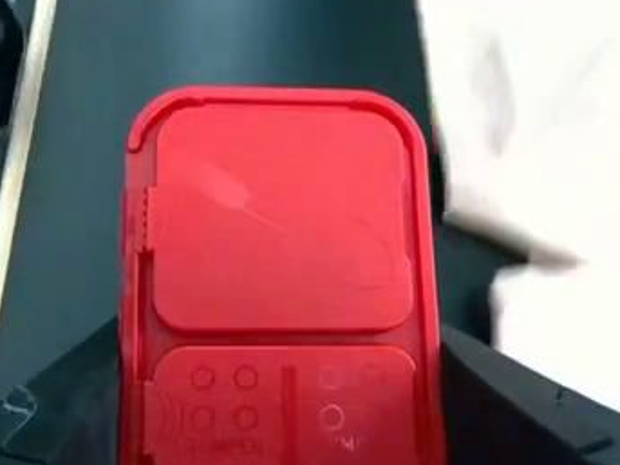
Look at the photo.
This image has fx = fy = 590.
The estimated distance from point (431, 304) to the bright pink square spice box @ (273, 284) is 24 mm.
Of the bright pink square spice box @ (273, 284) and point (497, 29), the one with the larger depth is point (497, 29).
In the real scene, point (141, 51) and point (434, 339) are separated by 173 mm, point to point.
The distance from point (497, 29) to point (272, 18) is 87 mm.
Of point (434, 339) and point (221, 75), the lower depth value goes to point (434, 339).
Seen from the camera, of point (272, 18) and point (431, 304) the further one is point (272, 18).
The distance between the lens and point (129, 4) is 222 mm.
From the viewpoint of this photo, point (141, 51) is 217 mm away.
